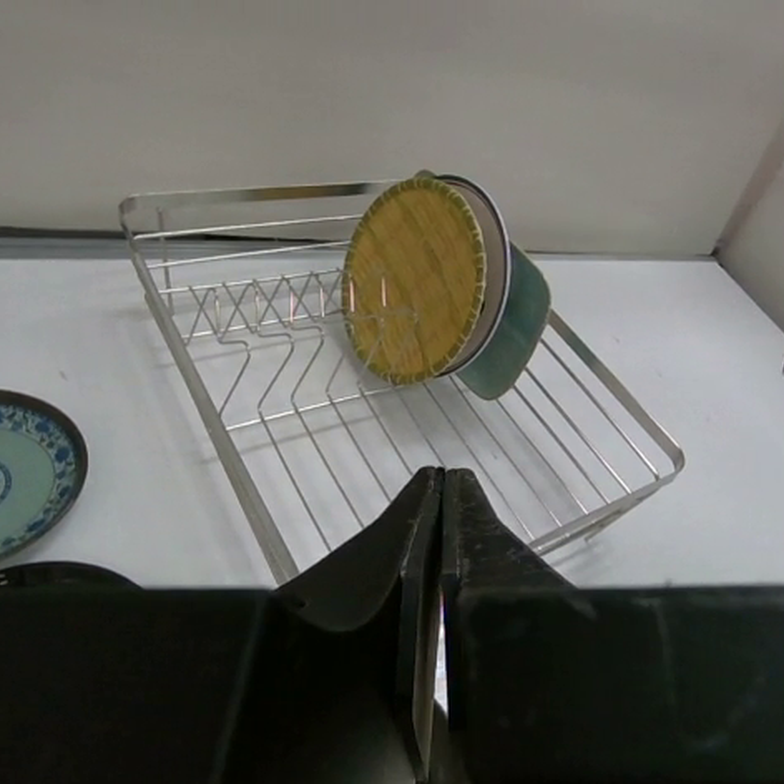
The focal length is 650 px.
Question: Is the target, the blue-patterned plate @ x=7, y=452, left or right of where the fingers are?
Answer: left

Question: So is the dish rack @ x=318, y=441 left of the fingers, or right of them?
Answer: left

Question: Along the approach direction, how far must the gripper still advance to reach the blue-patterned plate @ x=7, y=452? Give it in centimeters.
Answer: 17.9

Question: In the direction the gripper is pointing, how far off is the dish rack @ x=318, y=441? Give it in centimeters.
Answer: 24.0

